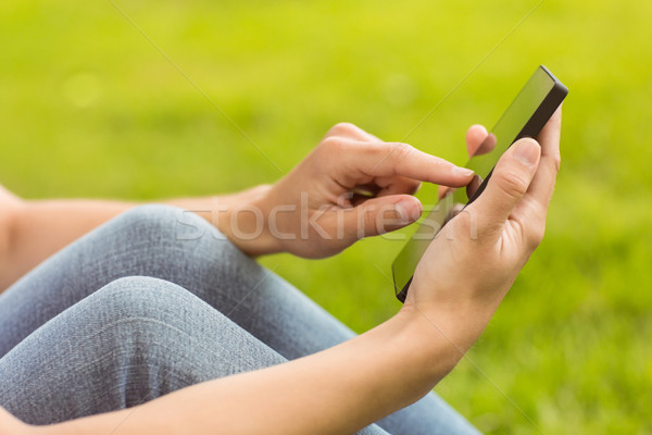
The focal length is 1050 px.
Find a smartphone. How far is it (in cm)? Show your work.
Location: (483, 168)
Edges: (393, 283), (554, 76)
Size in the image = √((554 − 393)² + (283 − 76)²) = 262 px
Actual size ≈ 14.0 cm
Depth = focal length × actual size / size in the image = 1050 × 14.0 / 262 = 56.1 cm
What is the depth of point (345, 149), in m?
0.588
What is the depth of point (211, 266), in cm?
59.8
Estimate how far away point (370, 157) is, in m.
0.578
